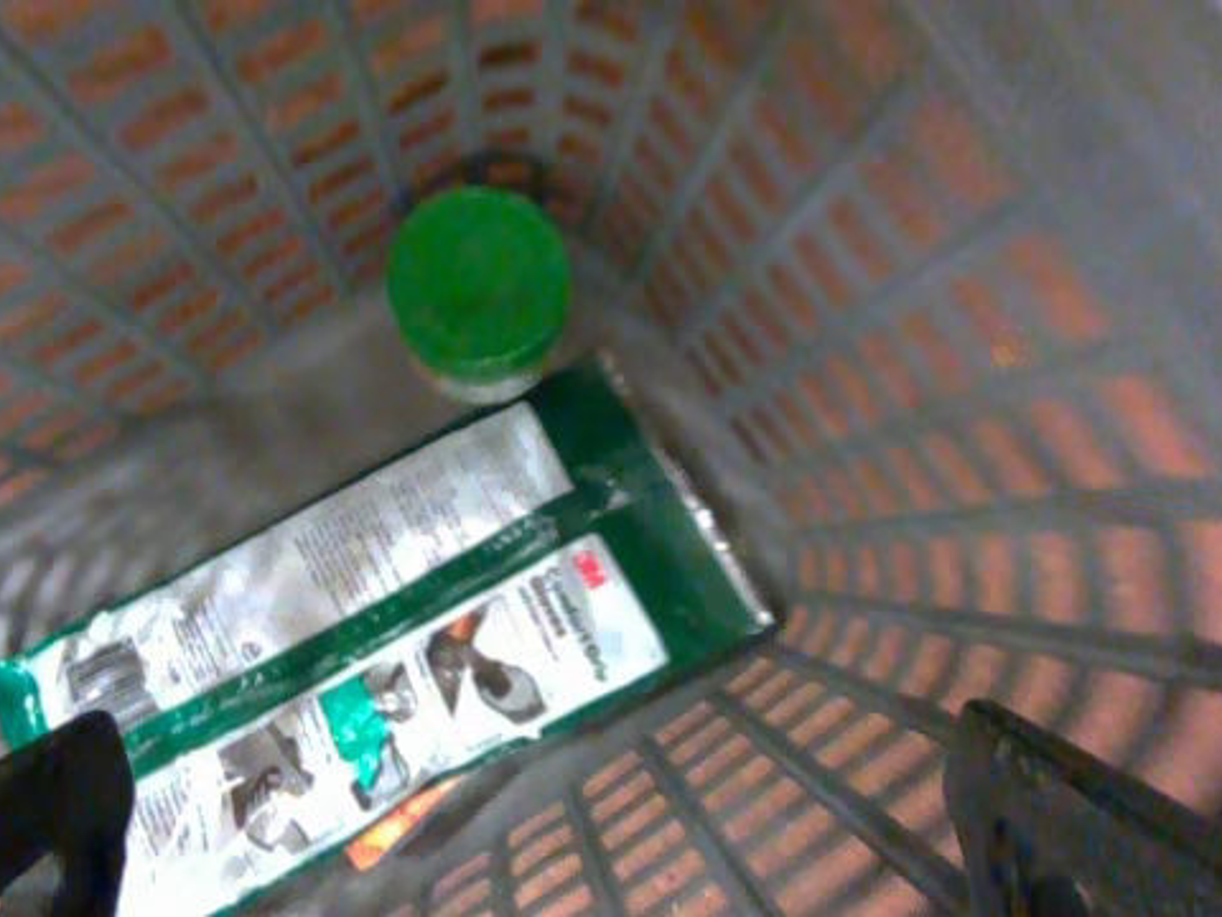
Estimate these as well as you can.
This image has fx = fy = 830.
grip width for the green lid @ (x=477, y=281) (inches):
2.7
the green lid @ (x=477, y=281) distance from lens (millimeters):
312
